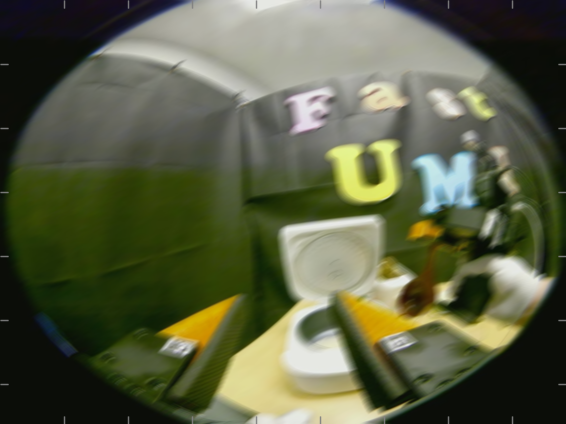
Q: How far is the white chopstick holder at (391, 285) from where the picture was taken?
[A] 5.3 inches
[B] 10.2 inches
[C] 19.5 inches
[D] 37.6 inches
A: C
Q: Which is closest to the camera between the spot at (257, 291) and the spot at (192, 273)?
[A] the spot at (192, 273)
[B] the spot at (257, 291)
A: A
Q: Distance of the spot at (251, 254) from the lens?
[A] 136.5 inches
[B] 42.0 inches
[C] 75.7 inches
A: B
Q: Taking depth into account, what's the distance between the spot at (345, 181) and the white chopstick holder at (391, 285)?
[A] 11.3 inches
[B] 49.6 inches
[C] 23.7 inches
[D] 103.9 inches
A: C
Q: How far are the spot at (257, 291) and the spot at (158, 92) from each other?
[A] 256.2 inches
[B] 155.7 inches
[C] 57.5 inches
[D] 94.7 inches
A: C
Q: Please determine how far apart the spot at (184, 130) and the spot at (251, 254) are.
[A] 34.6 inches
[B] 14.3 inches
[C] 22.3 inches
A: A
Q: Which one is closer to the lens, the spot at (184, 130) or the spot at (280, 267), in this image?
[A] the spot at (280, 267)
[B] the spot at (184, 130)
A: B
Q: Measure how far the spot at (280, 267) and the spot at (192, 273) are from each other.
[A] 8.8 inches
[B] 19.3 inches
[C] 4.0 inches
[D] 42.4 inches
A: B
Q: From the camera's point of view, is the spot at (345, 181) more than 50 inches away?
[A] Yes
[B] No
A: B
